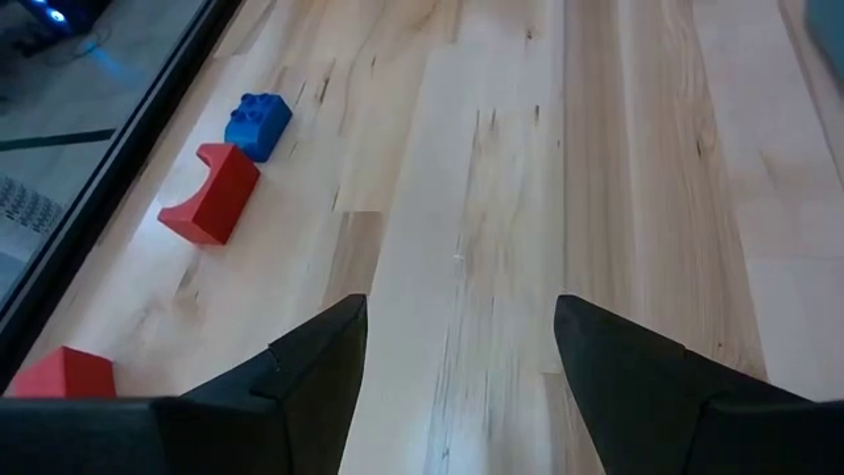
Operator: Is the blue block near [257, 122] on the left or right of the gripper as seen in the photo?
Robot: Left
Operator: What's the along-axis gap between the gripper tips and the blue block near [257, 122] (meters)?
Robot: 0.212 m
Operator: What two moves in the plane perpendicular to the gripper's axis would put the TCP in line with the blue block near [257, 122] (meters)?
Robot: 0.129 m left / 0.032 m up
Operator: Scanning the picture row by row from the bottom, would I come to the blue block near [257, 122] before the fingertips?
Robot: No
